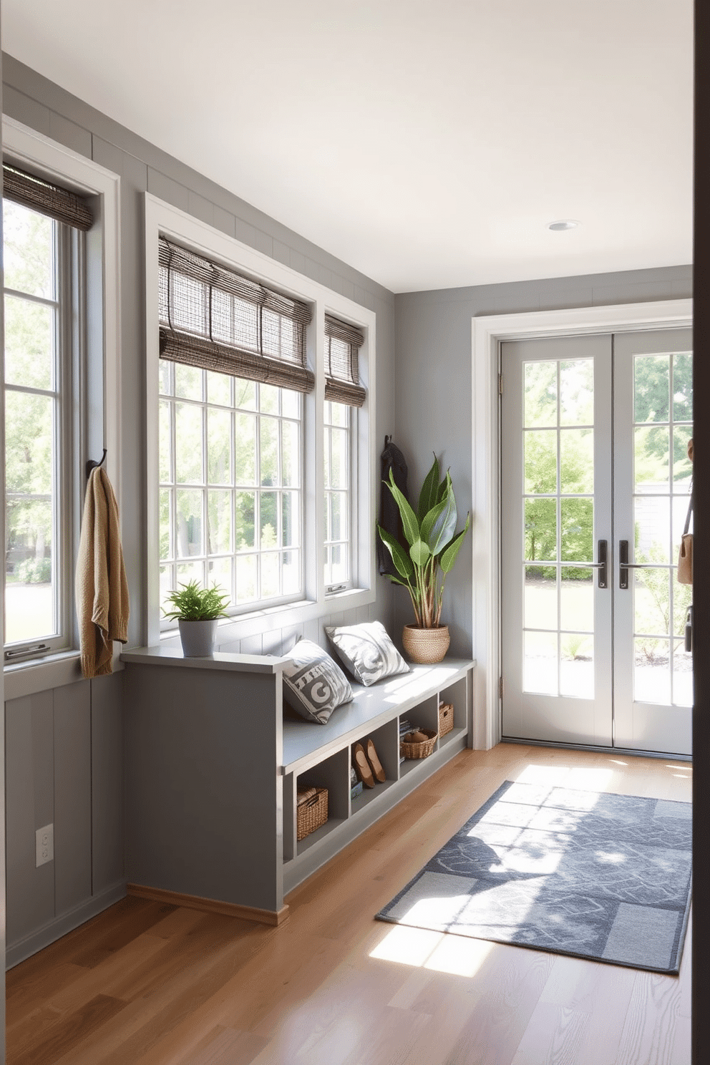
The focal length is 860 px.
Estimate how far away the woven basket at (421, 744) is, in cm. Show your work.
Edges: (400, 743), (435, 743)
True size ~ 17.4 cm
Apparent size = 435 - 400 = 35 px
Distance = focal length * true size / apparent size = 860 * 17.4 / 35 = 427.5 cm
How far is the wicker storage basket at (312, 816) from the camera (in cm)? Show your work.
Edges: (304, 787), (304, 838)
True size ~ 19.5 cm
Apparent size = 838 - 787 = 51 px
Distance = focal length * true size / apparent size = 860 * 19.5 / 51 = 328.8 cm
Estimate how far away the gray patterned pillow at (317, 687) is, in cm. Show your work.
Edges: (295, 644), (349, 701)
True size ~ 33.0 cm
Apparent size = sqrt((349 - 295)**2 + (701 - 644)**2) = 79 px
Distance = focal length * true size / apparent size = 860 * 33.0 / 79 = 359.2 cm
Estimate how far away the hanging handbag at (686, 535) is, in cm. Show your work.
Edges: (692, 483), (692, 584)
True size ~ 28.7 cm
Apparent size = 584 - 483 = 101 px
Distance = focal length * true size / apparent size = 860 * 28.7 / 101 = 244.4 cm
